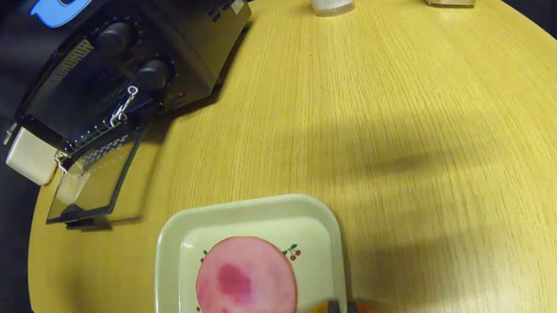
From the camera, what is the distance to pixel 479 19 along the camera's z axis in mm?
237

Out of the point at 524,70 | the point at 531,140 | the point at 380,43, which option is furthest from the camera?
the point at 380,43

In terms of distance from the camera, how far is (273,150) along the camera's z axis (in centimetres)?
22.3

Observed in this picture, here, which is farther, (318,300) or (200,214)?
(200,214)

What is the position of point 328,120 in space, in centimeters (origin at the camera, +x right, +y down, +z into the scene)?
(3.9, -3.4, 21.7)

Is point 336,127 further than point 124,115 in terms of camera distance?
No

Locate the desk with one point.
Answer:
(434, 139)

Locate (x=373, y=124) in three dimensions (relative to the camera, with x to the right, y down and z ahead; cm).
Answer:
(6.9, -2.9, 19.6)

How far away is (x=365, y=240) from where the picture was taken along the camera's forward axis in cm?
14.5

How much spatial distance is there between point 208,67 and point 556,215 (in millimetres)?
341

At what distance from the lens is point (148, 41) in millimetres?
221

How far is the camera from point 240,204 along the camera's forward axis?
184 millimetres

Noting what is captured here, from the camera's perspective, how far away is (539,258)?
0.088 metres

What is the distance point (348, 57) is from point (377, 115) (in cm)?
10.7

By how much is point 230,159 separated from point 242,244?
9.3 cm

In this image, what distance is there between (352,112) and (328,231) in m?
0.112

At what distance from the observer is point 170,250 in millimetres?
196

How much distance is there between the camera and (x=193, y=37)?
25.6cm
